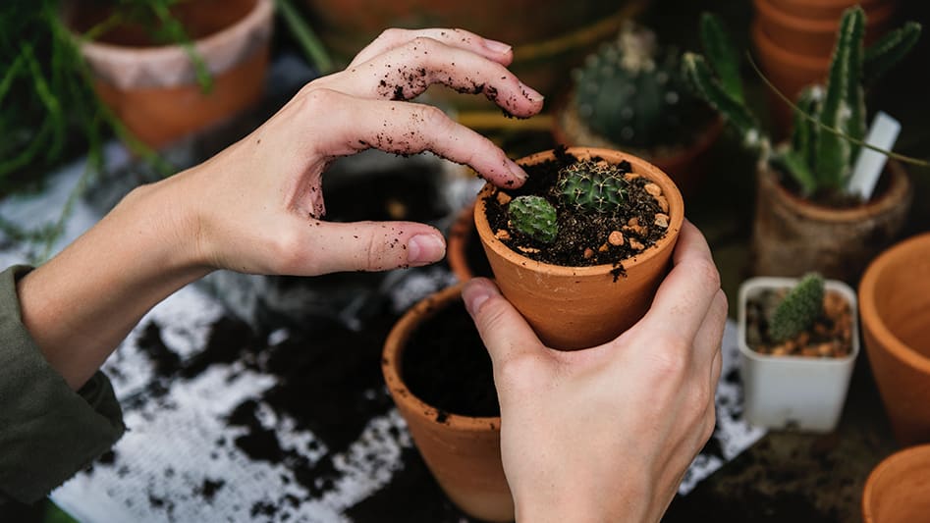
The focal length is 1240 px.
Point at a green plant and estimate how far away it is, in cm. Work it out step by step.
Location: (813, 108)
Opposite edges: (697, 92), (864, 102)
Size in the image = √((864 - 697)² + (102 - 92)²) = 167 px
True size ≈ 8.6 cm
Depth = focal length · true size / size in the image = 1240 · 8.6 / 167 = 63.9 cm
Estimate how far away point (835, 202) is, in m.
0.659
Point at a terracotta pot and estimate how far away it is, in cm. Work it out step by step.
Location: (452, 435)
Opposite edges: (401, 319), (491, 519)
Size in the image = √((491 - 401)² + (519 - 319)²) = 219 px
True size ≈ 9.9 cm
Depth = focal length · true size / size in the image = 1240 · 9.9 / 219 = 56.1 cm
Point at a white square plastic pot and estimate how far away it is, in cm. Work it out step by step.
Location: (793, 375)
Opposite edges: (780, 279), (803, 430)
Size in the image = √((803 - 780)² + (430 - 279)²) = 153 px
True size ≈ 7.5 cm
Depth = focal length · true size / size in the image = 1240 · 7.5 / 153 = 60.8 cm
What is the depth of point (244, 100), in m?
0.834
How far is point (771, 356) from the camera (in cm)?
60.1
